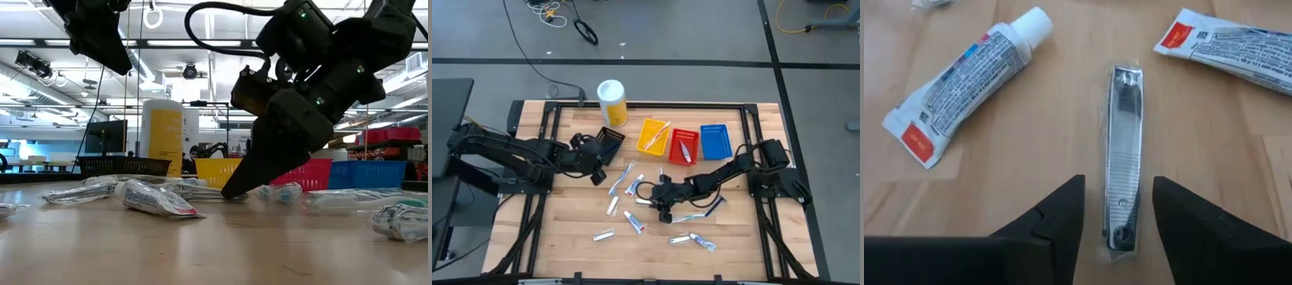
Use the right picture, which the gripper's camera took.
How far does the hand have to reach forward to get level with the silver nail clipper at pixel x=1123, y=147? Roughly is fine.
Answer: Approximately 10 mm
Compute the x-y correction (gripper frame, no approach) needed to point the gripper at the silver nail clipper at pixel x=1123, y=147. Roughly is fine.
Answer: 0 mm to the left, then 13 mm up
